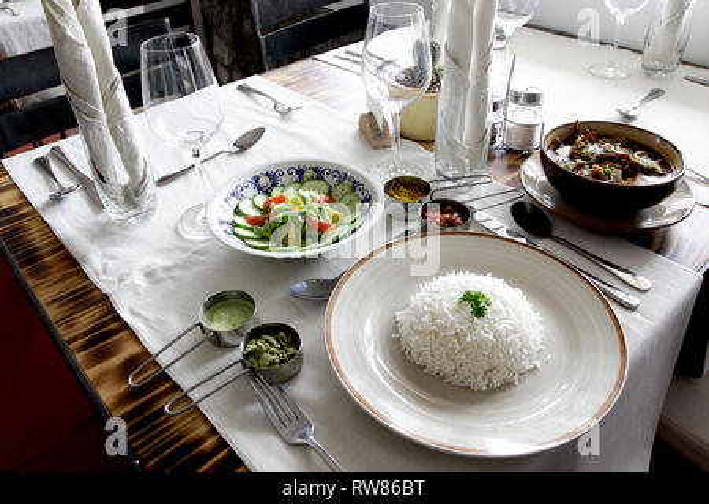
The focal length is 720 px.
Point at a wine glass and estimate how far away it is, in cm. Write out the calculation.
Location: (181, 107)
Opposite edges: (170, 33), (202, 238)
Apparent span = √((202 - 170)² + (238 - 33)²) = 207 px
Real span ≈ 22.6 cm
Distance from the camera = focal length · real span / apparent span = 720 · 22.6 / 207 = 78.6 cm
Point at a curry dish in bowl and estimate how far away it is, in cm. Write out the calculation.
Location: (610, 166)
Opposite edges: (541, 155), (683, 175)
Apparent span = √((683 - 541)² + (175 - 155)²) = 143 px
Real span ≈ 16.2 cm
Distance from the camera = focal length · real span / apparent span = 720 · 16.2 / 143 = 81.6 cm
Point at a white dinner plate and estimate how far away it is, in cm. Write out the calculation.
Location: (470, 410)
Opposite edges: (325, 325), (624, 375)
Apparent span = √((624 - 325)² + (375 - 325)²) = 303 px
Real span ≈ 27.3 cm
Distance from the camera = focal length · real span / apparent span = 720 · 27.3 / 303 = 64.9 cm
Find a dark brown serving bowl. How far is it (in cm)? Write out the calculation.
Location: (604, 189)
Opposite edges: (542, 166), (683, 175)
Apparent span = √((683 - 542)² + (175 - 166)²) = 141 px
Real span ≈ 15.1 cm
Distance from the camera = focal length · real span / apparent span = 720 · 15.1 / 141 = 77.1 cm
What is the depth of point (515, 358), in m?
0.645
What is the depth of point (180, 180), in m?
0.935
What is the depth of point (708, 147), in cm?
94.9
